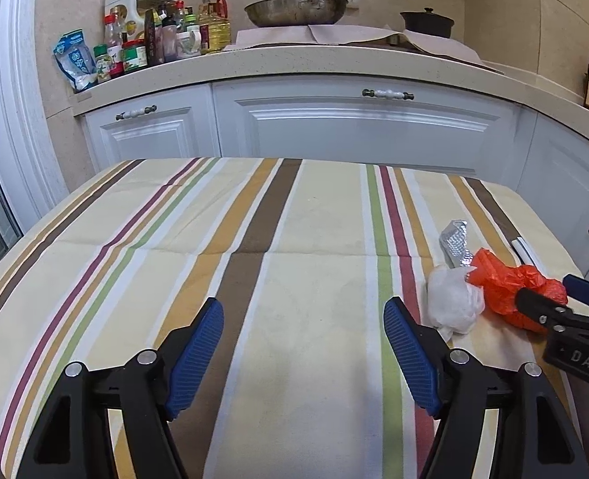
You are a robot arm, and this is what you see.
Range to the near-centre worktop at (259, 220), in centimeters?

around 28.6 centimeters

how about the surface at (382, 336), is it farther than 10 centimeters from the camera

yes

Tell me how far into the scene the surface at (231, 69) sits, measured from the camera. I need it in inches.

around 19.2 inches

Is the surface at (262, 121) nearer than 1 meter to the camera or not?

yes

